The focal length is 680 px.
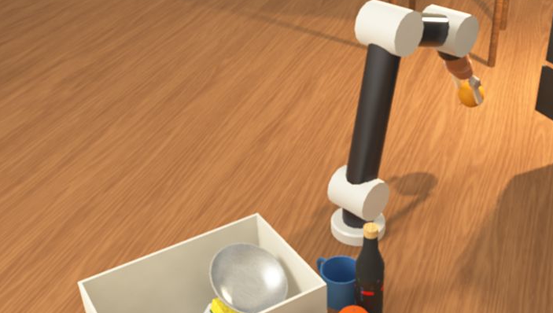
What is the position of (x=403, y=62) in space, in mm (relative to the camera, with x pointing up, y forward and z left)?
(355, 2555, -481)

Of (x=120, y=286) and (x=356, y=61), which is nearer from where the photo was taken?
(x=120, y=286)

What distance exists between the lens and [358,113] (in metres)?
1.558

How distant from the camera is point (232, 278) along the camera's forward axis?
131.9 cm

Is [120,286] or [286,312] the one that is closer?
[286,312]

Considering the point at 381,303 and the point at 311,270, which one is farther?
the point at 381,303

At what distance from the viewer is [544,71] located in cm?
179.4

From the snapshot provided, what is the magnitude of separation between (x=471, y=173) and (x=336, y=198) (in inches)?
19.01

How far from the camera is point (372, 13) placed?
1.469m

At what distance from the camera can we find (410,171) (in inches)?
75.80

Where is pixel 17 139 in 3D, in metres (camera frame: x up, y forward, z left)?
(0.054, 2.196, 0.827)

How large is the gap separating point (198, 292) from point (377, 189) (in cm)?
48.3

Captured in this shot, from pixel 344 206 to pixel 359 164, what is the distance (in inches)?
4.66

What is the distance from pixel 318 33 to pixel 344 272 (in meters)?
1.525

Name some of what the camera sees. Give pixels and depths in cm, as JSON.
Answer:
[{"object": "bowl", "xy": [248, 278], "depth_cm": 133.2}, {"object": "mug", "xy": [341, 274], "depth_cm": 153.6}, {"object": "bottle", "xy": [370, 274], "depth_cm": 137.2}]

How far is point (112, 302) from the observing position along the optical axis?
1.327m

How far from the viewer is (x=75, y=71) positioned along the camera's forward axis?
2627 mm

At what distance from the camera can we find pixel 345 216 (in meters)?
1.662
